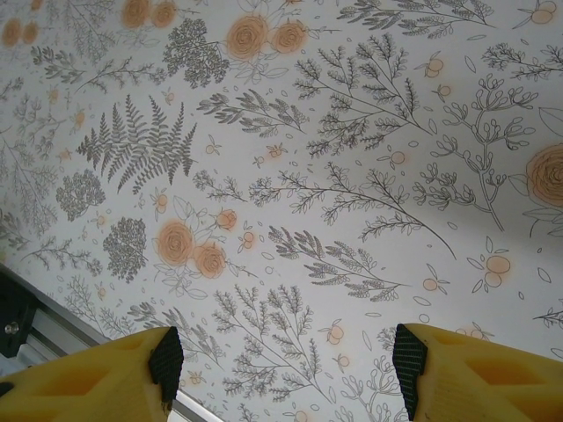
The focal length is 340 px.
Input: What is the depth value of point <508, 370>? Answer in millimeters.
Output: around 70 mm
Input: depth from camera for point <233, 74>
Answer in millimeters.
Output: around 304 mm
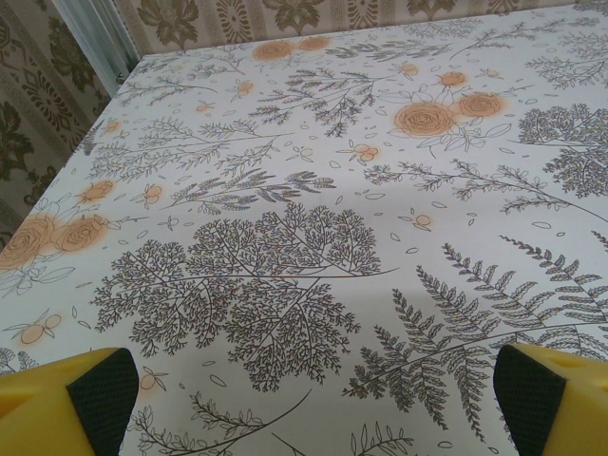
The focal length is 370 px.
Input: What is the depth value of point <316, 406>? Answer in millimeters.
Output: around 150 mm
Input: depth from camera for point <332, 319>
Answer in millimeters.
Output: around 173 mm
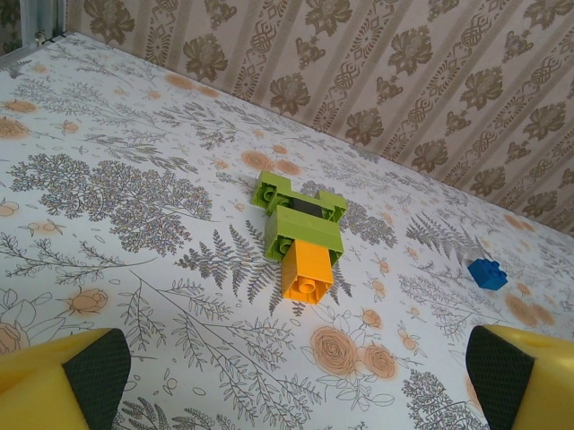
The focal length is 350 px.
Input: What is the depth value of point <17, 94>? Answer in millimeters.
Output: around 330 mm
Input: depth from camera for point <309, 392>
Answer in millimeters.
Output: around 234 mm
